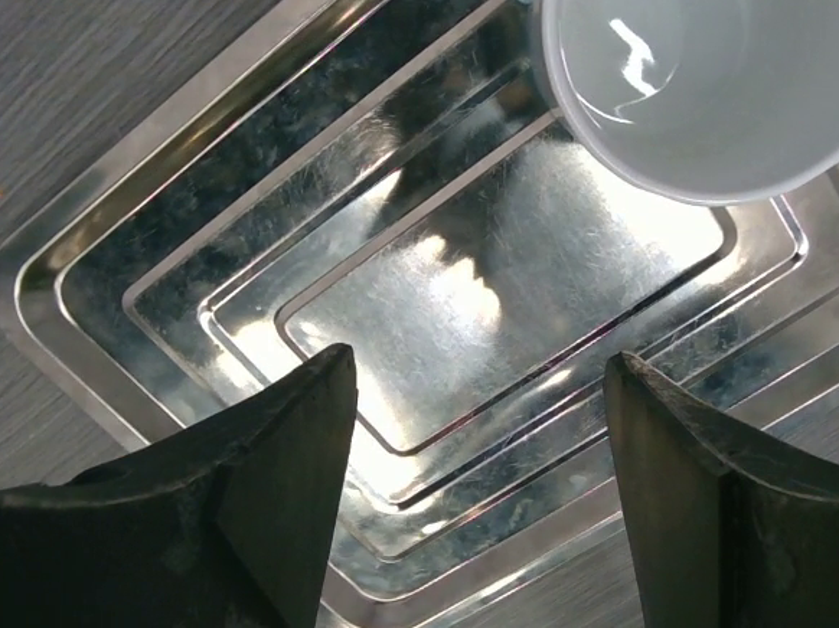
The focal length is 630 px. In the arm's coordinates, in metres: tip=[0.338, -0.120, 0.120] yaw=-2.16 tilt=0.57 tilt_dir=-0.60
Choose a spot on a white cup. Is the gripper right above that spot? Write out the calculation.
White cup: at (730, 43)
Where the gripper would land: (480, 255)
Offset right in the image ~ 0.089 m
Offset up in the image ~ 0.080 m
Image right, in the arm's axes = (cos(yaw), sin(yaw)) = (cos(-2.16), sin(-2.16)) = (-0.556, -0.831)
Image up, in the arm's axes = (-sin(yaw), cos(yaw)) = (0.831, -0.556)
Move = offset right * image right + offset up * image up = 0.089 * (-0.556, -0.831) + 0.080 * (0.831, -0.556) = (0.017, -0.118) m
Target = tip + move = (0.338, -0.120) + (0.017, -0.118) = (0.355, -0.238) m
Distance to move = sqrt(0.017**2 + (-0.118)**2) = 0.119 m
Lined up (within 0.02 m)? 0.119 >= 0.02, so no
